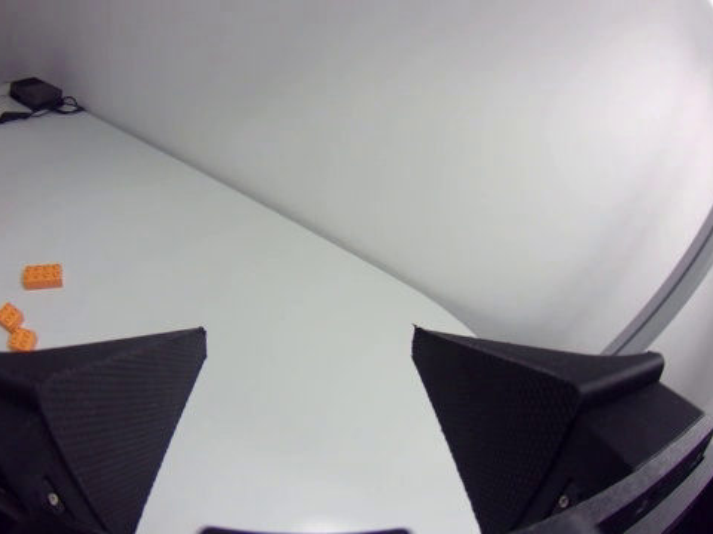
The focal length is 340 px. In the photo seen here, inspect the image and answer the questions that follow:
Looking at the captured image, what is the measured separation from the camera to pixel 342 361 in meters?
0.533

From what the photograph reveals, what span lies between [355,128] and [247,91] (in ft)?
0.848

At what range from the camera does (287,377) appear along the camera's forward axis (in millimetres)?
459

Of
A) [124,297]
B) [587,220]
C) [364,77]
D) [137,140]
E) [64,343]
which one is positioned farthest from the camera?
[137,140]

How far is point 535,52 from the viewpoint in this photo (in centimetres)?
49.5

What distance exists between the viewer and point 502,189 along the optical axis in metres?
0.661

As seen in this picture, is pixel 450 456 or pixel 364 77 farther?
pixel 364 77

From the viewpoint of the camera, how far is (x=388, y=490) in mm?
388

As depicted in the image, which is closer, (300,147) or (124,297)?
(124,297)

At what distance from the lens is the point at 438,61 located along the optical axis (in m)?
0.552

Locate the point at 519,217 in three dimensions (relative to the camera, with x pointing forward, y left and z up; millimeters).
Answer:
(683, -362, 104)

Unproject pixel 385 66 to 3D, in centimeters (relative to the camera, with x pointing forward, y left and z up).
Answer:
(57.6, -6.7, 38.9)

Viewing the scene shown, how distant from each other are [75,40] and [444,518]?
4.878 feet

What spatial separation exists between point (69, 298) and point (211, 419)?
267 mm

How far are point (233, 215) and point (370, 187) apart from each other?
0.993 ft

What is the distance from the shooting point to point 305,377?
0.474m

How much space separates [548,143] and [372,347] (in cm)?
54.1

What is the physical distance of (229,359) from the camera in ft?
1.422

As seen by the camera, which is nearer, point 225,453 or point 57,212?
point 225,453

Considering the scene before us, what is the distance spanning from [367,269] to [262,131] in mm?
396

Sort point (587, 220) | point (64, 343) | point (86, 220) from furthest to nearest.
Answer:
point (587, 220) → point (86, 220) → point (64, 343)

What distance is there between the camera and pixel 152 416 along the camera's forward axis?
0.069m

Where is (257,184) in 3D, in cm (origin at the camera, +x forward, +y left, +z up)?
(76.8, 23.4, 19.7)
